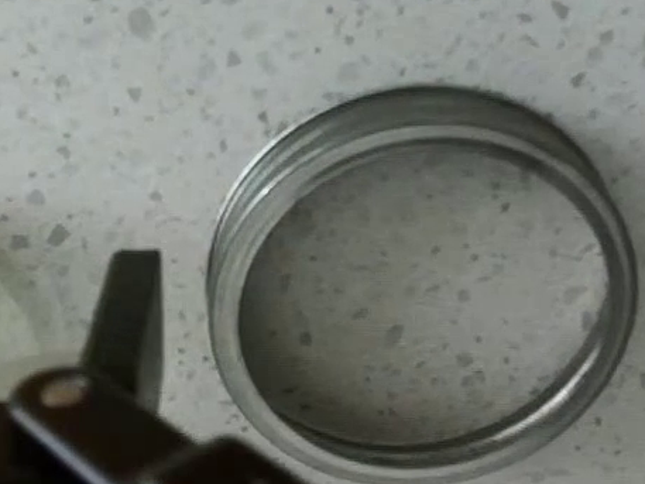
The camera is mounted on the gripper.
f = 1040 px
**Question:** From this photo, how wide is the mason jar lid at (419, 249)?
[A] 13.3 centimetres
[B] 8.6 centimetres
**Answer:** [B] 8.6 centimetres

